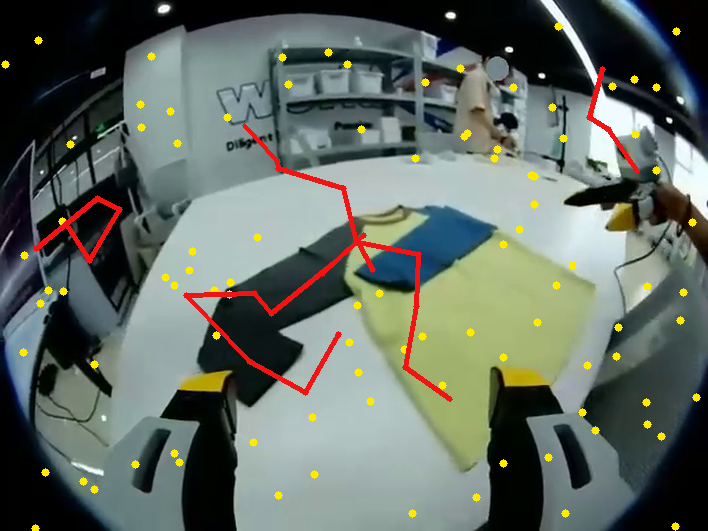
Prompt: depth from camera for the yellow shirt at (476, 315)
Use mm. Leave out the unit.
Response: 248

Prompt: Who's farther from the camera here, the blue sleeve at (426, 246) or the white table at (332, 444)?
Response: blue sleeve

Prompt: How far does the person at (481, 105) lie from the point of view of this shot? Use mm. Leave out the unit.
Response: 1155

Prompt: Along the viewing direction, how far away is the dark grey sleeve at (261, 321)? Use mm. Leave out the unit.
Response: 259

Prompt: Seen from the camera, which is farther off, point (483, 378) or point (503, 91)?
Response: point (503, 91)

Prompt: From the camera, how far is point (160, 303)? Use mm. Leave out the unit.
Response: 289

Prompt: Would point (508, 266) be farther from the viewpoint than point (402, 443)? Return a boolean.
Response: true

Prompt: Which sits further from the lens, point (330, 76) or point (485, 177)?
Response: point (330, 76)

